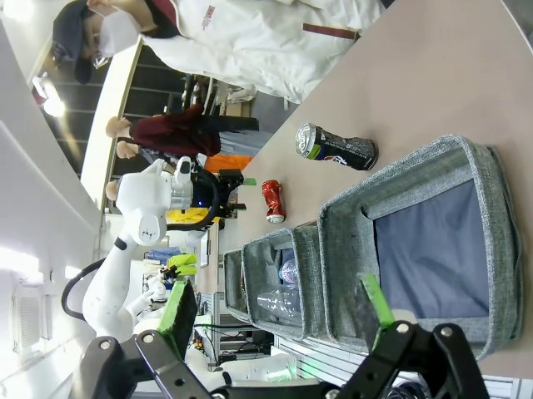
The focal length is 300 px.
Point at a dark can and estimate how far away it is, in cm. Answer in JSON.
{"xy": [317, 145], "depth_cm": 44.8}
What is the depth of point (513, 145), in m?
0.250
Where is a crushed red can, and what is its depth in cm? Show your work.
Location: (276, 215)
Edge pixels: (270, 180), (277, 222)
Size in the image = √((277 − 270)² + (222 − 180)²) = 43 px
Actual size ≈ 12.3 cm
Distance = focal length × actual size / size in the image = 300 × 12.3 / 43 = 85.8 cm
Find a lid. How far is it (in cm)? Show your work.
Location: (306, 133)
Edge pixels: (302, 154), (307, 123)
Size in the image = √((307 − 302)² + (154 − 123)²) = 31 px
Actual size ≈ 5.0 cm
Distance = focal length × actual size / size in the image = 300 × 5.0 / 31 = 48.4 cm
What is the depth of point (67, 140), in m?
4.363
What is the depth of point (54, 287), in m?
2.893
